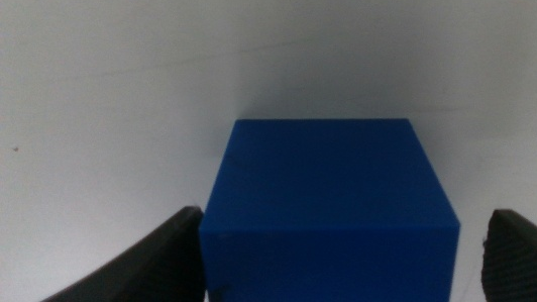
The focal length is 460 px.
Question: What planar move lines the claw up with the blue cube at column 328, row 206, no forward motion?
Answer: left 0.5 cm, then up 1.7 cm

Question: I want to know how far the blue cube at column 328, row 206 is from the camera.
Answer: 10.2 cm

